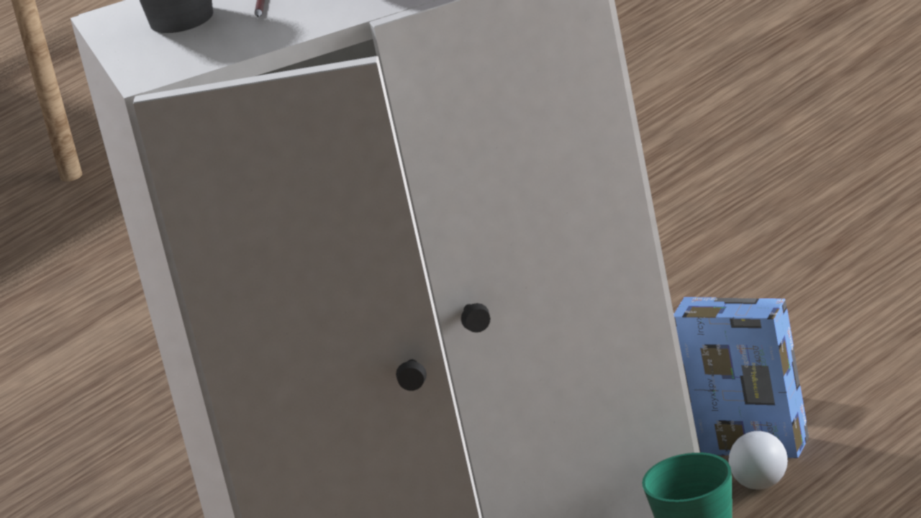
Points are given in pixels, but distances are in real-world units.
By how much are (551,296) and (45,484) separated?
2.362ft

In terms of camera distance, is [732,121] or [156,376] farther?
[732,121]

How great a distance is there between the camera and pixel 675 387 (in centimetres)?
328.2

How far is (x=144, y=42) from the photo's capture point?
3.105 m

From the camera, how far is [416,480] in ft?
10.378

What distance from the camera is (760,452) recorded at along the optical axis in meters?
3.336

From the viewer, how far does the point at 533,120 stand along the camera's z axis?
10.245 feet

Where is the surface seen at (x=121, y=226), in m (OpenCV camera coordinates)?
(-0.409, -0.039, 4.168)

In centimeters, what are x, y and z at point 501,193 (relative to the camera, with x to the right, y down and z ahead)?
(3.8, -6.0, 314.1)

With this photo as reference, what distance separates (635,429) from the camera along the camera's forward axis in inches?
129.41

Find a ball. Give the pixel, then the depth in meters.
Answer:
(758,460), 3.335 meters

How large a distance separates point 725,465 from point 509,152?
1.240 ft

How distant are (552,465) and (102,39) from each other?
589mm

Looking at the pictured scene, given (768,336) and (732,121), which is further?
(732,121)

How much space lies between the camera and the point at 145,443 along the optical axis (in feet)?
12.095

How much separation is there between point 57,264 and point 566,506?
3.375 feet

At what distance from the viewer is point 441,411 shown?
3128mm
